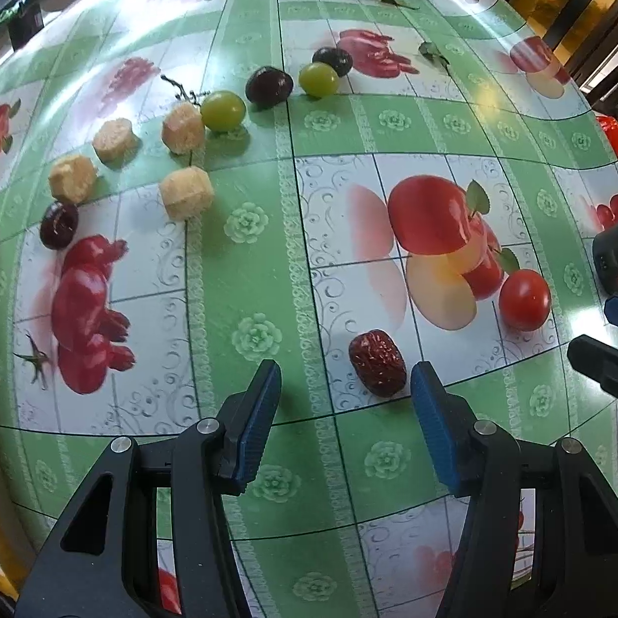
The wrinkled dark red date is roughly 2 cm across.
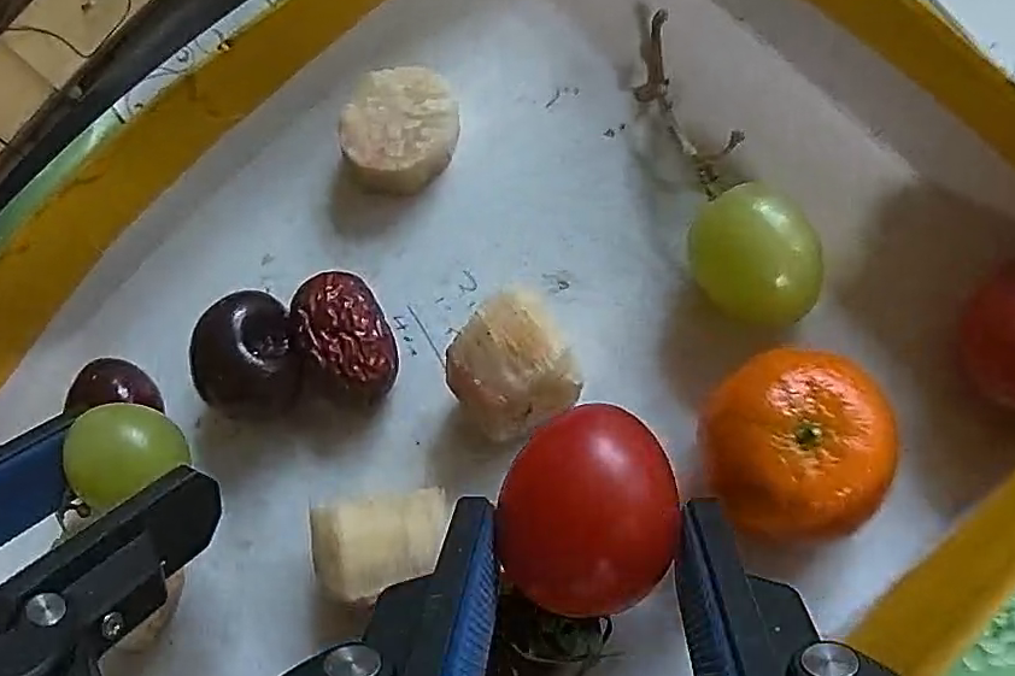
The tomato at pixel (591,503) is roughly 3 cm across.
